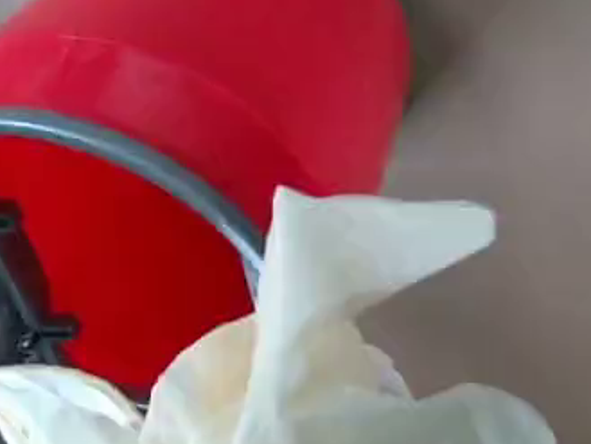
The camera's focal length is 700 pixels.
Let me know the depth of the surface at (299, 222). A rough figure will do. Say it as you would aloud. -> thirteen centimetres
What's the range from the camera to the surface at (448, 214)? A rough figure will do. Say it as you would aloud. -> fourteen centimetres
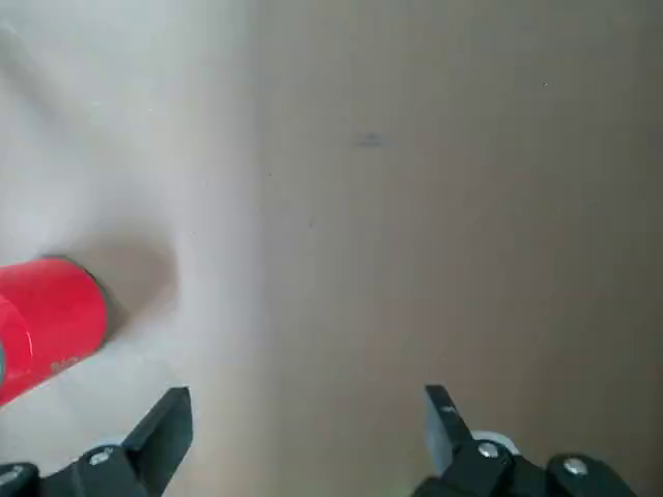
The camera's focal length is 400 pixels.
Let me know the depth of the surface at (647, 221). A rough figure will do. Say it as you would aloud. -> sixty-two centimetres
What's the range from the camera to the surface at (479, 159)? A rough figure will do. Say it as you would aloud. -> sixty-one centimetres
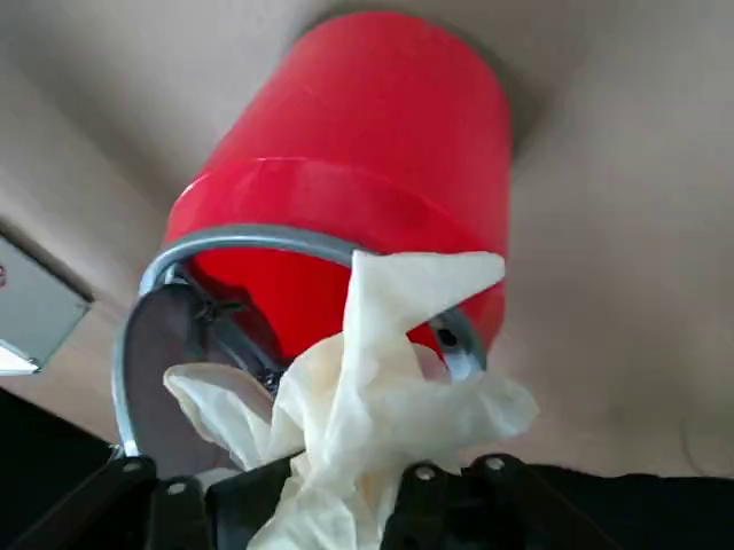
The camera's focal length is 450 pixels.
Let me know the depth of the surface at (635, 48). A rough figure will do. Say it as you would aloud. -> twenty-six centimetres
What's the range from the camera to the surface at (108, 210)? A rough figure will do. Say it as you would aloud. -> forty-eight centimetres
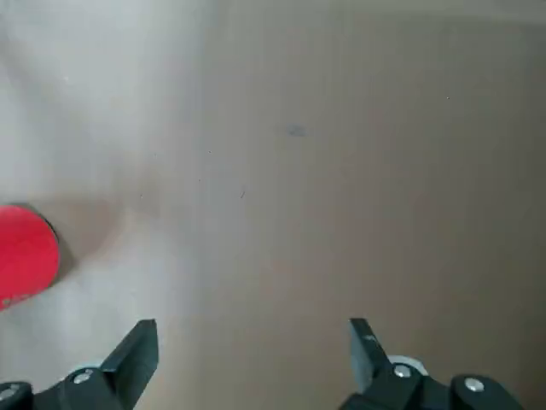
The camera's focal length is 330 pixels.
Let me know the depth of the surface at (133, 277). A rough figure will do. Say it as you would aloud. -> sixty-four centimetres
What's the range from the camera to the surface at (520, 14)? A rough figure will do. Say it as you would aloud. -> fifty-seven centimetres
